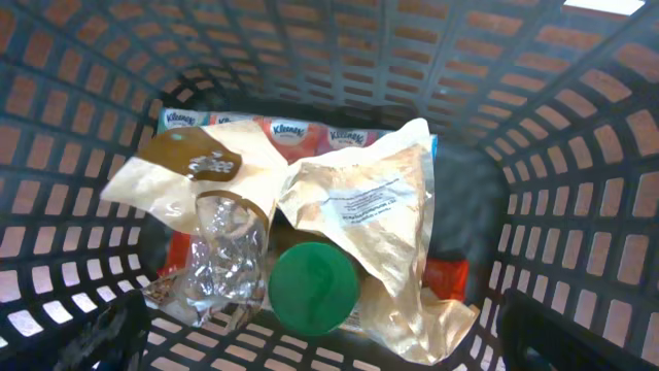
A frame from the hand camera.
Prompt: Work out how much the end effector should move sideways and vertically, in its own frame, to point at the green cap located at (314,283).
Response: left 9 mm and down 93 mm

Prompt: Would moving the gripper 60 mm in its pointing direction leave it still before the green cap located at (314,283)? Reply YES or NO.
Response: YES

